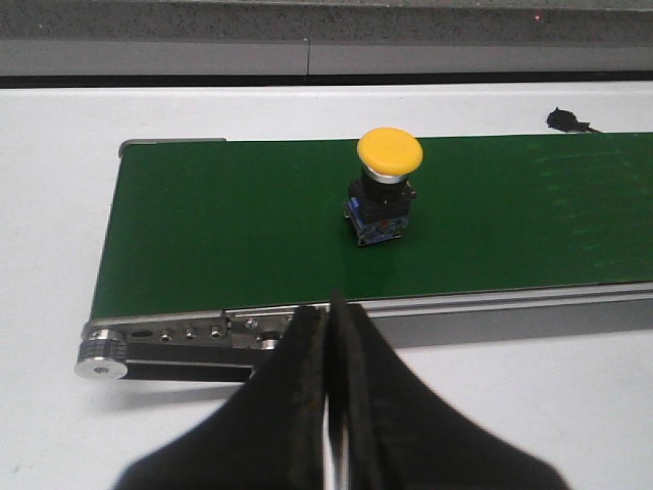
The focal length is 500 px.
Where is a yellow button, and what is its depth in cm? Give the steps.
Position in the image: (389, 150)
Edges: (357, 151), (422, 151)
Size in pixels = 422 - 357 = 65 px
Actual size ≈ 3.8 cm
Distance = focal length * actual size / size in pixels = 500 * 3.8 / 65 = 29.2 cm
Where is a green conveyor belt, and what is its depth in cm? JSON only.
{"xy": [235, 224], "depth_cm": 34.1}
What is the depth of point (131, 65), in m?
0.521
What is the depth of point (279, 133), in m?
0.505
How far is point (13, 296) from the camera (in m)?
0.367
